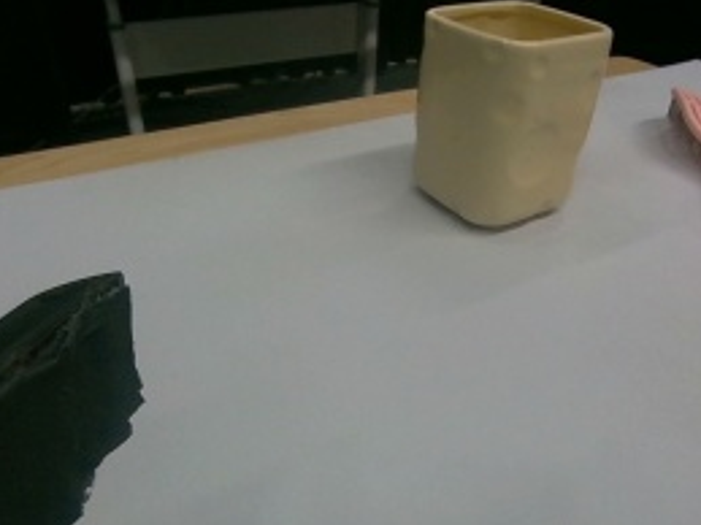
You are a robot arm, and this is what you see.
* **the cup width estimate:** 9.7 cm.
* **range to the cup:** 28.8 cm.
* **longest side of the cup:** 13.8 cm.
